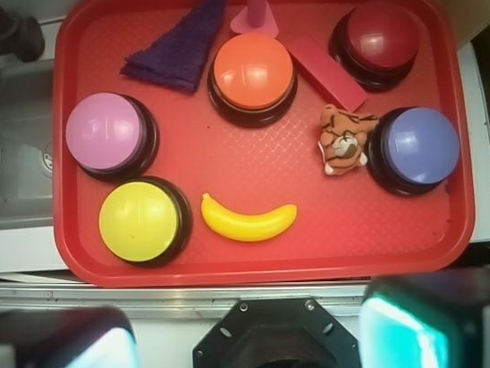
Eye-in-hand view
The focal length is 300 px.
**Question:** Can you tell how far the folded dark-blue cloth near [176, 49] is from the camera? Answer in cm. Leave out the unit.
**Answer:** 28.3

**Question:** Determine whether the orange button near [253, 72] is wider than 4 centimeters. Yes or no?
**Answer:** Yes

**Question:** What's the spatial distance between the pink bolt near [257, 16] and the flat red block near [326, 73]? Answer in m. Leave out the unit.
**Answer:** 0.085

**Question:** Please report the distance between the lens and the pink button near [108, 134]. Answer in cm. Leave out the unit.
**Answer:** 25.7

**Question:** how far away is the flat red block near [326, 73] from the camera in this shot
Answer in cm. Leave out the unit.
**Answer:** 28.0

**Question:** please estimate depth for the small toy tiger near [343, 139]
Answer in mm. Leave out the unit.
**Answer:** 262

